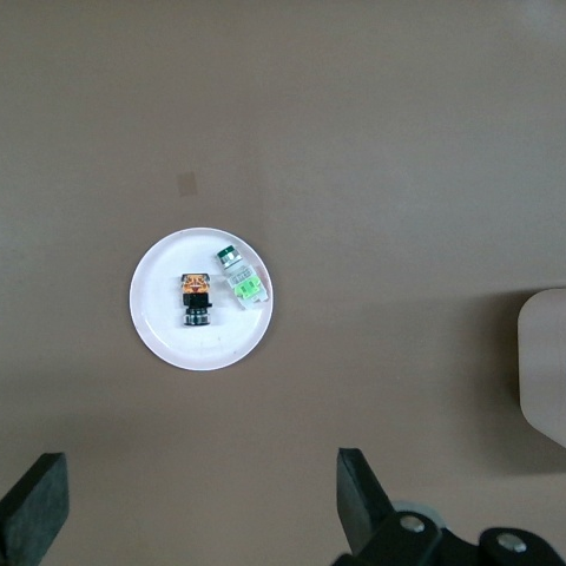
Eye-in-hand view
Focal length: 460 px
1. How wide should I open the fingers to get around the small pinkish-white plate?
approx. 18.6 centimetres
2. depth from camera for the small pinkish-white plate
approx. 60.8 centimetres
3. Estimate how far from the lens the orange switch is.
approx. 58.0 centimetres
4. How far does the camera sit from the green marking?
approx. 57.9 centimetres
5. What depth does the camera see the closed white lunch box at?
approx. 52.3 centimetres
